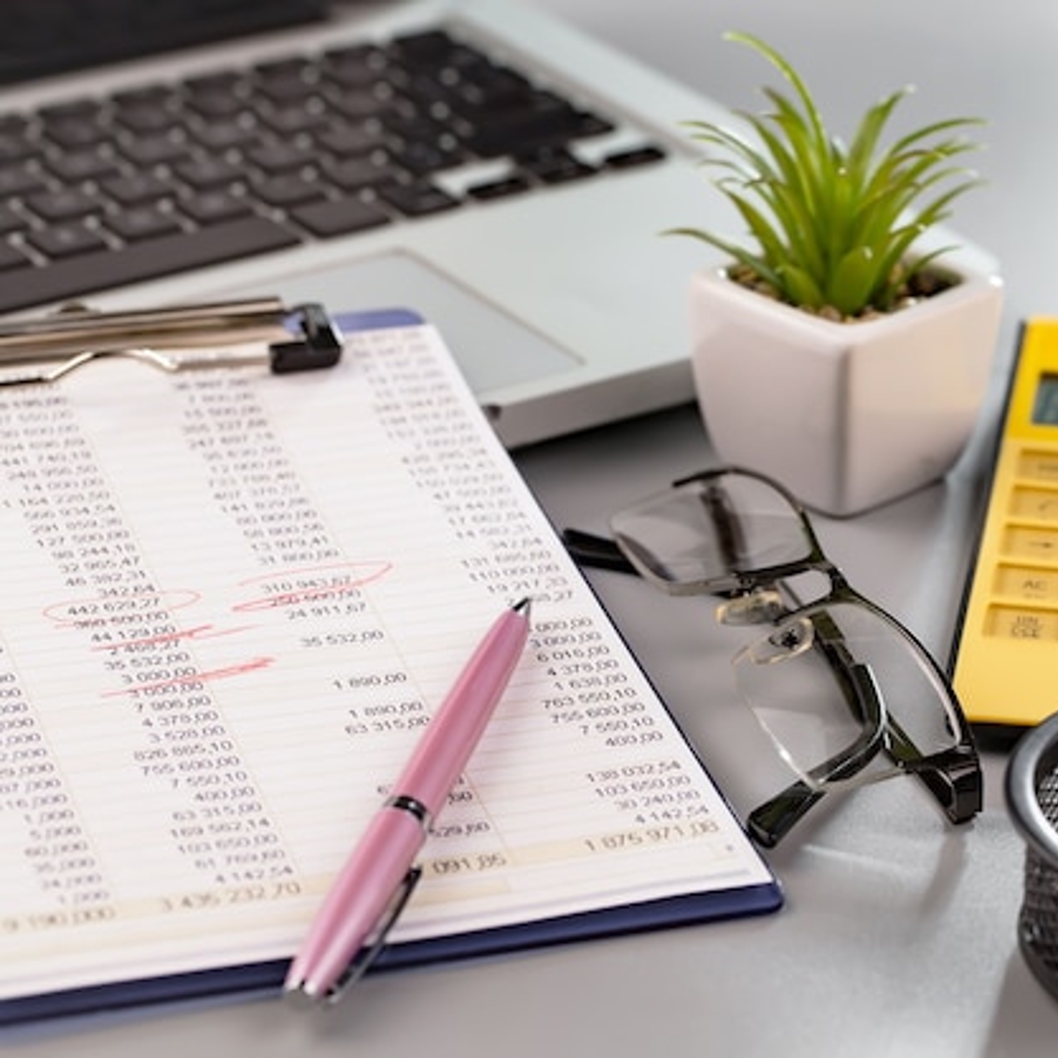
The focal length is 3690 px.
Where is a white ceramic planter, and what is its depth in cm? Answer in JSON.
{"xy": [843, 386], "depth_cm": 89.1}
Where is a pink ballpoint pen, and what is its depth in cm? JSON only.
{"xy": [404, 823], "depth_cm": 75.7}
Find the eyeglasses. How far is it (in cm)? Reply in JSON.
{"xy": [803, 653], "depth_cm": 83.9}
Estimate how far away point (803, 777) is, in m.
0.807
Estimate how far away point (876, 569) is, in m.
0.904
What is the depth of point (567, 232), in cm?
103.4
